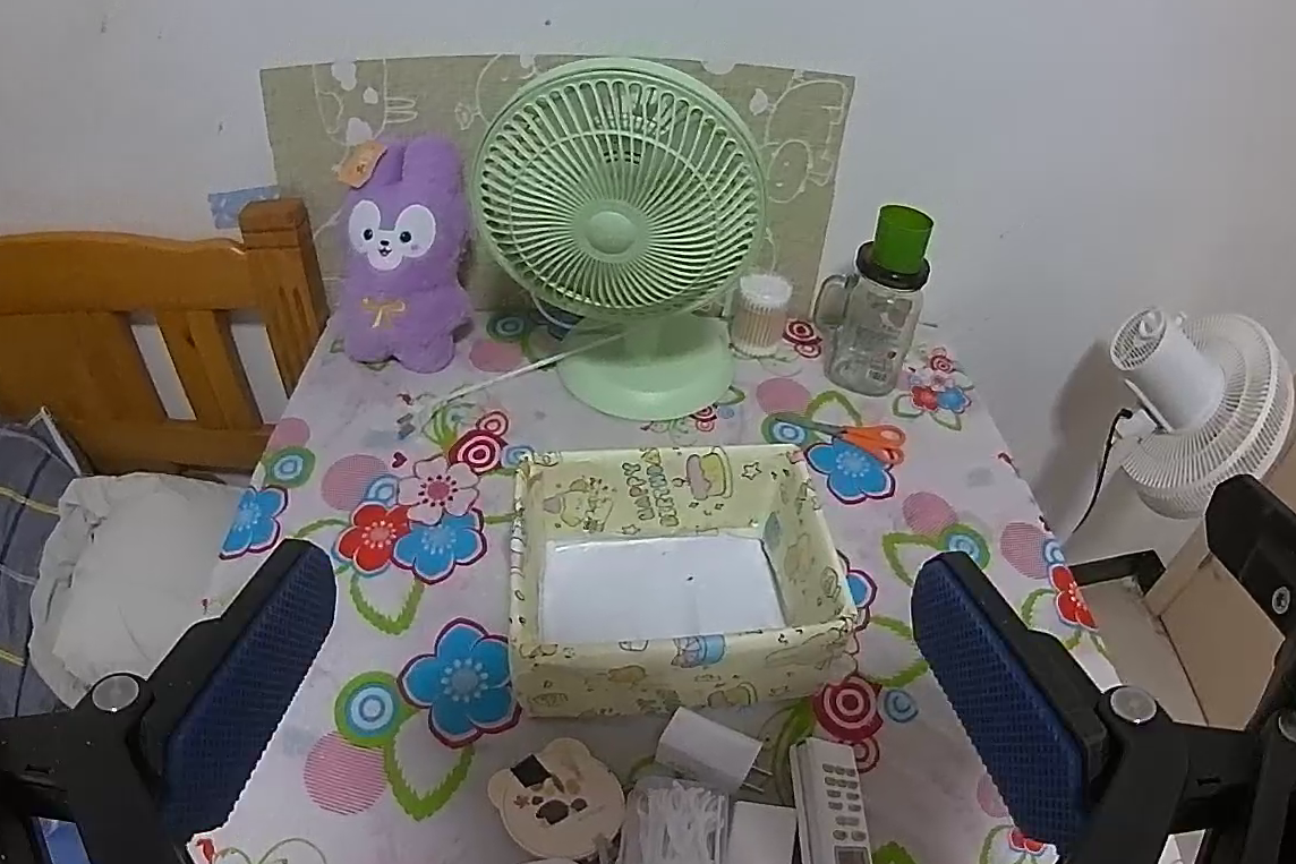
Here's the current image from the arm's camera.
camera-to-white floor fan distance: 66 centimeters
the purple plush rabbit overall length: 22 centimeters
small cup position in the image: (760, 315)
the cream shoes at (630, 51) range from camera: cream shoes not visible
